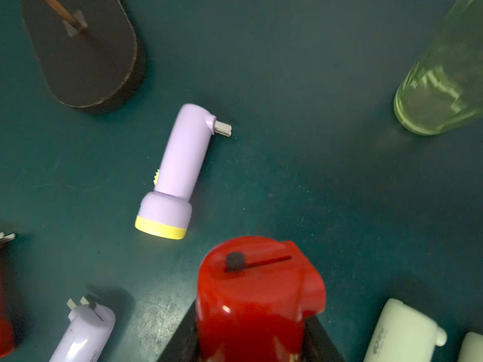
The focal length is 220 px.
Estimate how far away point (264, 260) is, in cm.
7.8
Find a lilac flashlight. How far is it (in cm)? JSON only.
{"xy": [163, 217], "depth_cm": 18.8}
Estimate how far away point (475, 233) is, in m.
0.194
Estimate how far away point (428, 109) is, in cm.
17.9
